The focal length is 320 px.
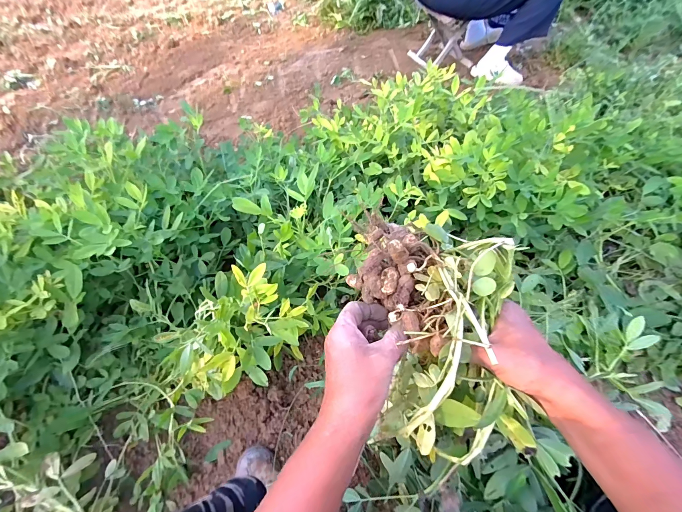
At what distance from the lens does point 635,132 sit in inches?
38.84

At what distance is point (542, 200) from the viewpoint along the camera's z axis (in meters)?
0.713

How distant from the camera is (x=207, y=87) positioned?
159.8 cm

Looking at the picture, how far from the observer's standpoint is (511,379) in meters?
0.294

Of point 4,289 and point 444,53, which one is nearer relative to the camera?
point 4,289

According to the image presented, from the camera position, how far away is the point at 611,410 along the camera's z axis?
260mm

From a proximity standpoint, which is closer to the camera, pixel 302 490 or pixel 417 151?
pixel 302 490

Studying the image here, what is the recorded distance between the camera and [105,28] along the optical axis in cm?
206.3

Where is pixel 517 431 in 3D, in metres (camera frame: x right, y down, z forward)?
(0.166, 0.166, 0.300)

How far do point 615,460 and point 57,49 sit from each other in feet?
9.325

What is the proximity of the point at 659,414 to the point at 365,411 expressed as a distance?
0.615m

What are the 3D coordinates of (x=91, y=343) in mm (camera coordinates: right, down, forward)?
(-578, 203, 737)

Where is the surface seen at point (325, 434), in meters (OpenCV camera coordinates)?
(-0.012, 0.138, 0.246)

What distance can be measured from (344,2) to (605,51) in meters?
1.490

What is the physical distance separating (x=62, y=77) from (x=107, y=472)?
1916mm

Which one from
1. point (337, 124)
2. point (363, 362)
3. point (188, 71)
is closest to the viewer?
point (363, 362)

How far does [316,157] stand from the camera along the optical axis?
92.3 cm

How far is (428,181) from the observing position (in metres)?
0.812

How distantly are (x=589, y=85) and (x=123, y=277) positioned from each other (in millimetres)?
1699

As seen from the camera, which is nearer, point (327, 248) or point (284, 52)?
point (327, 248)

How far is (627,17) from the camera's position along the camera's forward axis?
6.248ft

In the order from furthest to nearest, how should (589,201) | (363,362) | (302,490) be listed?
(589,201) > (363,362) > (302,490)

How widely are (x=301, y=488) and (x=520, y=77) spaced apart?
2.063 metres
